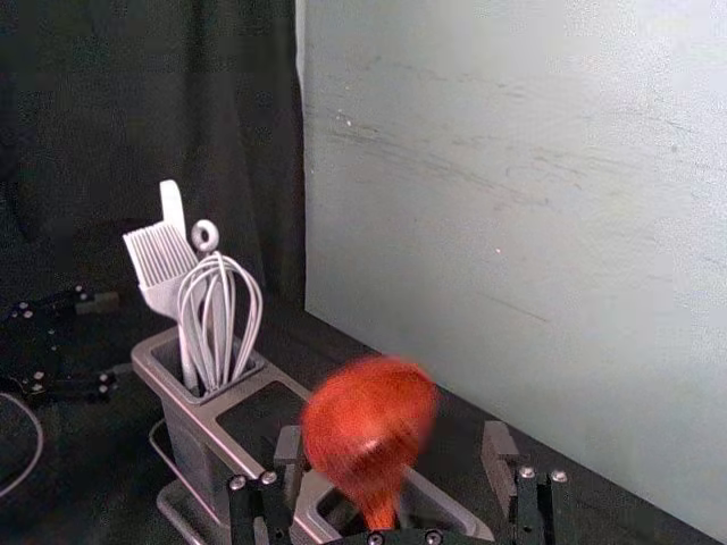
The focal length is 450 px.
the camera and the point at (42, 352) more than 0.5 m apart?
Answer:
no
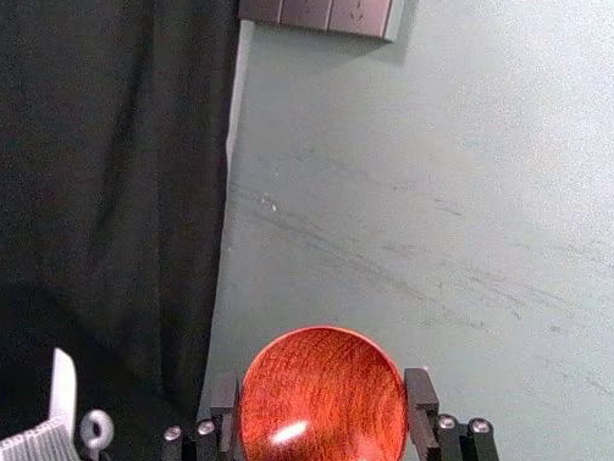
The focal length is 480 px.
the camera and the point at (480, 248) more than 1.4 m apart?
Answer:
no
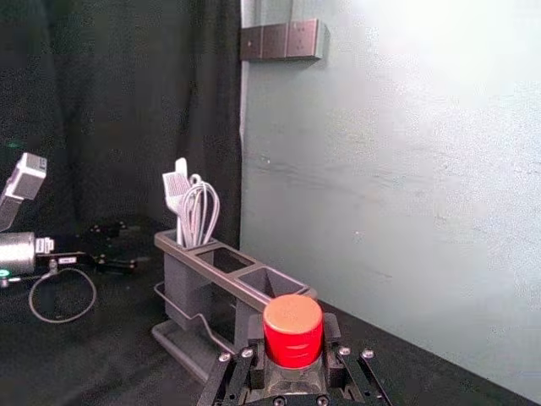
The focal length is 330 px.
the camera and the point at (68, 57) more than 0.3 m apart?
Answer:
yes
